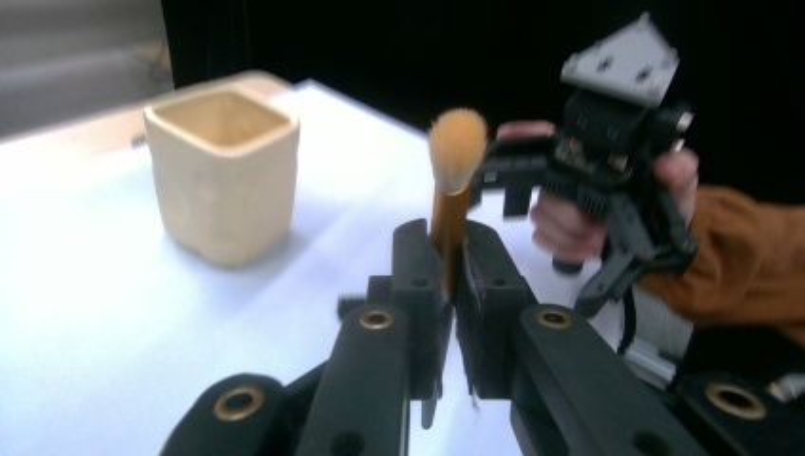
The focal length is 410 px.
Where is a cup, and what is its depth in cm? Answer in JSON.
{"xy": [224, 171], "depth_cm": 26.4}
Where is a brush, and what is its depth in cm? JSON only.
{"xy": [456, 151], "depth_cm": 7.5}
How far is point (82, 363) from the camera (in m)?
0.247
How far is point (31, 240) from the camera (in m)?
0.303
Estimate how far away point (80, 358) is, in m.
0.249
